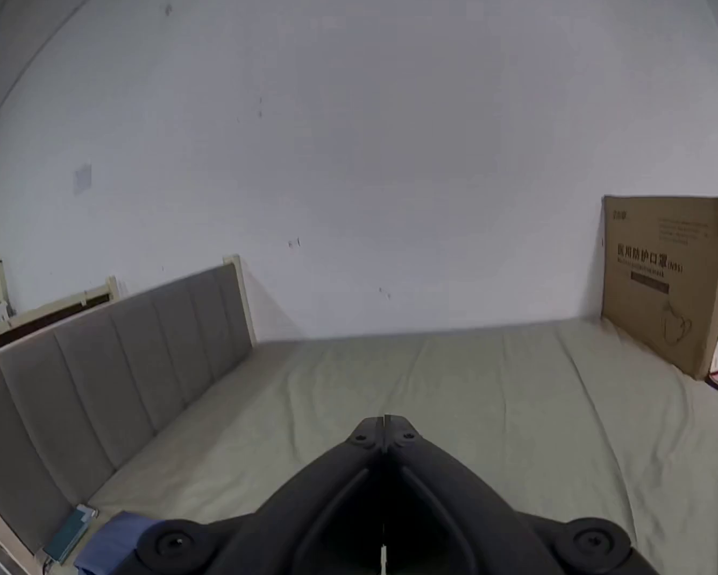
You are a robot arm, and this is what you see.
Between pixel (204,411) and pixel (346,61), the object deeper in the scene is pixel (346,61).
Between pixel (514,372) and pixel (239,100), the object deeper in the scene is pixel (239,100).
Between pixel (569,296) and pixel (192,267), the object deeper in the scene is pixel (192,267).
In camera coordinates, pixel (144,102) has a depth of 1.135 meters.
